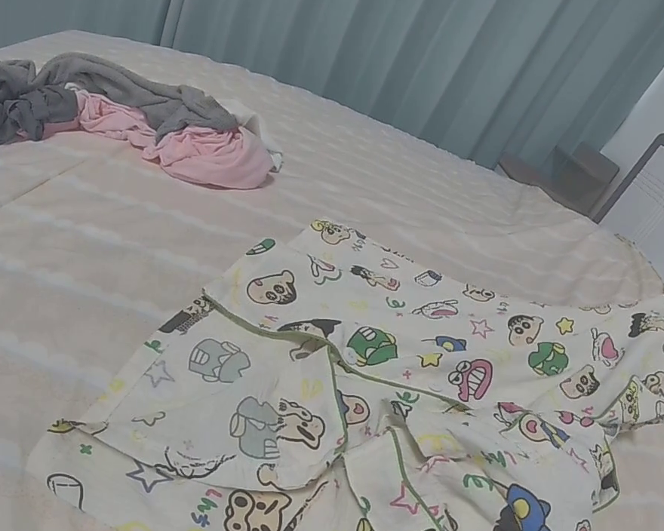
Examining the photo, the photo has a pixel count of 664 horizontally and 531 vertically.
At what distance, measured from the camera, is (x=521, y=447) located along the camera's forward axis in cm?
22.5

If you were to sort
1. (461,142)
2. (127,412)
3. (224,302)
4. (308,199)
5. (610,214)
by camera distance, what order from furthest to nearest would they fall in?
(461,142) > (610,214) > (308,199) > (224,302) > (127,412)

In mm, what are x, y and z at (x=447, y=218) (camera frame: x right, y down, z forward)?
(210, -94, 729)

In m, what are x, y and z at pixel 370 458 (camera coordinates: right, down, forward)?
(0.023, 0.131, 0.247)

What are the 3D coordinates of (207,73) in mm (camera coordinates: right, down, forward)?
(-341, -514, 1052)

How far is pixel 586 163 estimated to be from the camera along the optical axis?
138.7cm

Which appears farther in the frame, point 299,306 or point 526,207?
point 526,207

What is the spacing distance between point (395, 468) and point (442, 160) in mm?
1029

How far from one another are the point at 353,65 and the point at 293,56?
0.211m

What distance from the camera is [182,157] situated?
53.2 centimetres

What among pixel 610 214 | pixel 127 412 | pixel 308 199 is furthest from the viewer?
pixel 610 214

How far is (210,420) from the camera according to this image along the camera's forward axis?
258 millimetres

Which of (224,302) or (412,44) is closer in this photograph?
(224,302)

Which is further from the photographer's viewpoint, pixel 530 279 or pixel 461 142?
pixel 461 142

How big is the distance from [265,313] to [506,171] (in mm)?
1458

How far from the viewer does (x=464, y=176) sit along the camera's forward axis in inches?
42.28

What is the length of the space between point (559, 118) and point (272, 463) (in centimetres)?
174.9

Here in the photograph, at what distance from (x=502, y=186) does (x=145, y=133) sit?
3.078 feet

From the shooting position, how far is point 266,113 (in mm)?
899

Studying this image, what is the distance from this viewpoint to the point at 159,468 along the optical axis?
22.1 centimetres

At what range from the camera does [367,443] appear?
0.259m

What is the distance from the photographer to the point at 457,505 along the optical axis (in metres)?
0.213

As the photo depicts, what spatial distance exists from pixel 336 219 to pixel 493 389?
0.330m
